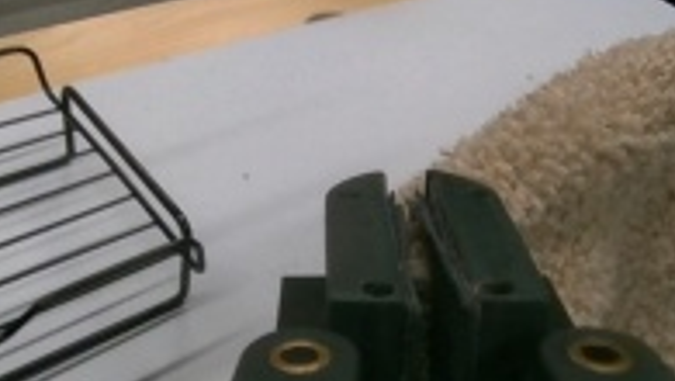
The distance from the camera to the surface at (60, 209) is 0.34 m.
In camera coordinates, the surface at (610, 247) has a depth of 0.15 m.
The distance from the towel at (666, 209) to the surface at (133, 185) is 0.26 m.
The distance between the lens and the towel at (666, 209) is 0.16 m.
Between the surface at (337, 341) and the surface at (133, 185), the nearer to the camera turns out to be the surface at (337, 341).
Between the surface at (278, 213) and the surface at (309, 109), the one that comes first in depth is the surface at (278, 213).
From the look of it, the surface at (188, 46) is 0.50 m from the camera.
